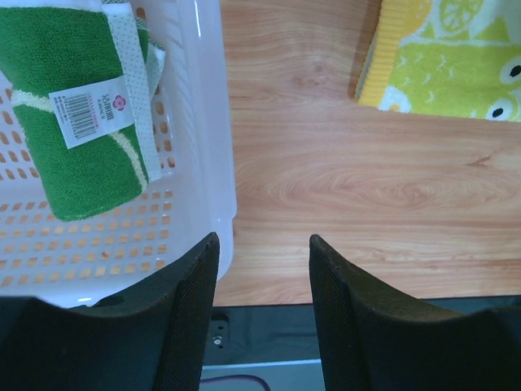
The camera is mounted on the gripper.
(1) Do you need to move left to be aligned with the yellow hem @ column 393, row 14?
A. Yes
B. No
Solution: B. No
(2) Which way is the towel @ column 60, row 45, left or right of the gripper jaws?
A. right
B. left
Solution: B. left
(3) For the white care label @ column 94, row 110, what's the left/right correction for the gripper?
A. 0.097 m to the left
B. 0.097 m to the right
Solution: A. 0.097 m to the left
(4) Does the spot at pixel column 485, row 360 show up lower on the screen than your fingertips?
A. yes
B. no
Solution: A. yes
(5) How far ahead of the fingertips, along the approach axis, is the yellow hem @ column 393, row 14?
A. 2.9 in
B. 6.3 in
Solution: B. 6.3 in
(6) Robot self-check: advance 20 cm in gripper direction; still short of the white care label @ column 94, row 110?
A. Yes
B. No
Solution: B. No
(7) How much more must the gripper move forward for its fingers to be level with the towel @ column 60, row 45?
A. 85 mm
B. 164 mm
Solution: A. 85 mm
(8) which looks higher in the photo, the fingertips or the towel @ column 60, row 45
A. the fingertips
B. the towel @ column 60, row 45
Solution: B. the towel @ column 60, row 45
